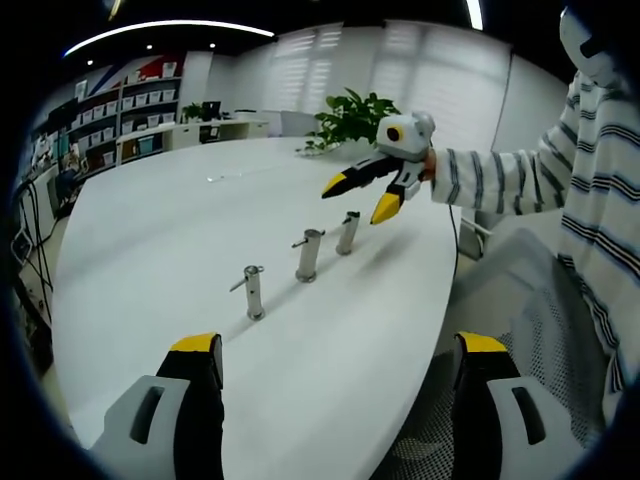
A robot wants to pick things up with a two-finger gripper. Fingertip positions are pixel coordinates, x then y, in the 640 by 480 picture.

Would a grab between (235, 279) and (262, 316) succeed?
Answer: Yes

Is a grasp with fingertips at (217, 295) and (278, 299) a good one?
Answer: Yes

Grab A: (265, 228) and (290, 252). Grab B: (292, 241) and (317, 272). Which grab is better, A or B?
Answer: B

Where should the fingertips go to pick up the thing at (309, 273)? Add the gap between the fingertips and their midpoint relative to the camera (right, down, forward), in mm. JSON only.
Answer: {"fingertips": [[290, 242], [323, 271]], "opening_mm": 61, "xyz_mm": [-33, 13, 246]}

